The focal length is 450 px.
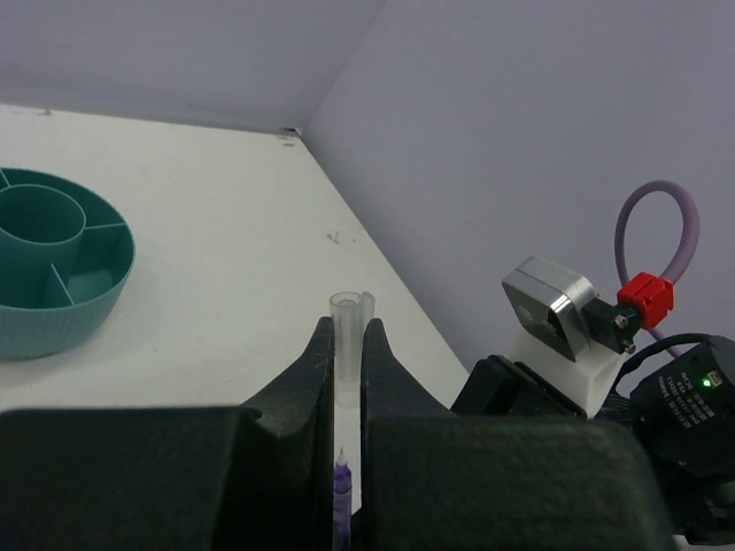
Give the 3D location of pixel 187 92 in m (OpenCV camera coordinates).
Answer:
(-0.303, -0.302, 0.719)

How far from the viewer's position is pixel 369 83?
0.85m

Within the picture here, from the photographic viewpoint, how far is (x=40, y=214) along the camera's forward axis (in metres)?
0.36

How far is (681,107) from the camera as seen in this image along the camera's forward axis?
574mm

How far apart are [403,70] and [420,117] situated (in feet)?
0.31

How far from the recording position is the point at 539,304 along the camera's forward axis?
20.9cm

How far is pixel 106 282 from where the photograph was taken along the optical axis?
0.44 m

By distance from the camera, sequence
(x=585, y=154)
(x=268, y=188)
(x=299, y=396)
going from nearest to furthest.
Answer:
(x=299, y=396), (x=585, y=154), (x=268, y=188)

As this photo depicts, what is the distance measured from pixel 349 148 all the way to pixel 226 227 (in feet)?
1.21

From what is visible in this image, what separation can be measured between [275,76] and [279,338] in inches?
19.57

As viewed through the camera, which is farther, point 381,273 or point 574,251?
point 381,273

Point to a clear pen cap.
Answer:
(351, 308)

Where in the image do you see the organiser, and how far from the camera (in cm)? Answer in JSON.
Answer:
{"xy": [59, 270], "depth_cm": 36.4}

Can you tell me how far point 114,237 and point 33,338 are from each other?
11.0 cm

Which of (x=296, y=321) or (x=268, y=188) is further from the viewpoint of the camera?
(x=268, y=188)

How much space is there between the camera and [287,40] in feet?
2.46

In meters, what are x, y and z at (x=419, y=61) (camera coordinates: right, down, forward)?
(0.079, -0.384, 0.786)

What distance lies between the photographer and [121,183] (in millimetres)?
566

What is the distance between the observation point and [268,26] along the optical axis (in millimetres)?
705
